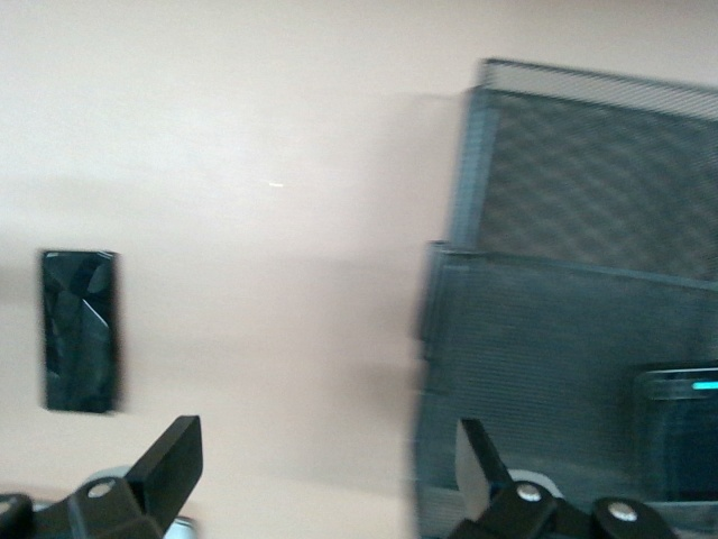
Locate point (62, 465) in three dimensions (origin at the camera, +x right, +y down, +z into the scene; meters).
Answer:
(-0.303, 0.196, 0.434)

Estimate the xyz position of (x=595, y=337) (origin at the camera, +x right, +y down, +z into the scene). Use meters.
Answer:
(0.140, 0.040, 0.259)

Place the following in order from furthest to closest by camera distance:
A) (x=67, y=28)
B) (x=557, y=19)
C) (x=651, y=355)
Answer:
(x=67, y=28) > (x=557, y=19) > (x=651, y=355)

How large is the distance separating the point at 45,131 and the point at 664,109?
551mm

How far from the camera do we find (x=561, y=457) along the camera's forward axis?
0.887 feet

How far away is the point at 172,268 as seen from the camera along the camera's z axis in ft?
1.332

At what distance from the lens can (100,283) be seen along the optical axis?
40.8 centimetres

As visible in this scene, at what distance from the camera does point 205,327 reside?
410 millimetres

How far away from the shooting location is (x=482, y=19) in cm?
36.7

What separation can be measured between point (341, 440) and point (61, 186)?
357mm

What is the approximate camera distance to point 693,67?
0.360 m

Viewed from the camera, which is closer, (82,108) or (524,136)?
(524,136)

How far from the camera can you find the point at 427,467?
28.0 cm

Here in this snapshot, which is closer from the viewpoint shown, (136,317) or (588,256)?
(588,256)

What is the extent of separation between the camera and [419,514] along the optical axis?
288 mm

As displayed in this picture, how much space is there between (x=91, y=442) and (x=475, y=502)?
443 mm

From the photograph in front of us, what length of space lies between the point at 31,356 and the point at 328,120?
1.211 feet

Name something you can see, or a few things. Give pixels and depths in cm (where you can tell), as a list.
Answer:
- small black phone (678,434): 25.1 cm
- black mesh basket (583,225)
- long black phone (79,329): 41.3 cm
